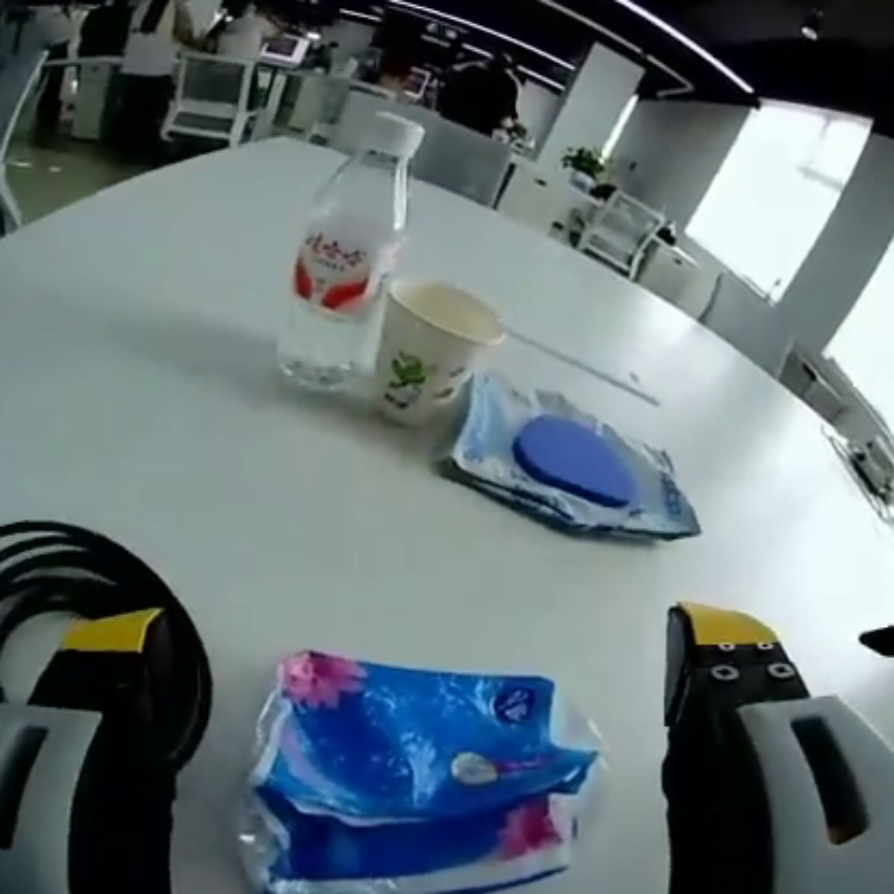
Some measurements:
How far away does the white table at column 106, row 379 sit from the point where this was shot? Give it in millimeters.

About 231 millimeters.

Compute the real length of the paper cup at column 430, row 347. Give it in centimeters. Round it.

About 9 centimeters, I think.

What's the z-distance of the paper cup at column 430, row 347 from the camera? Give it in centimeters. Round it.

The depth is 25 centimeters.

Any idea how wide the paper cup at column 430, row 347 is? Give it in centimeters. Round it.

Something like 6 centimeters.

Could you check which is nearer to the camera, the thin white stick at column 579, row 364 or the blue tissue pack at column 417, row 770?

I'd say the blue tissue pack.

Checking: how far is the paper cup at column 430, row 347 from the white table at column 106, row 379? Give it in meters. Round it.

Somewhere around 0.20 meters.

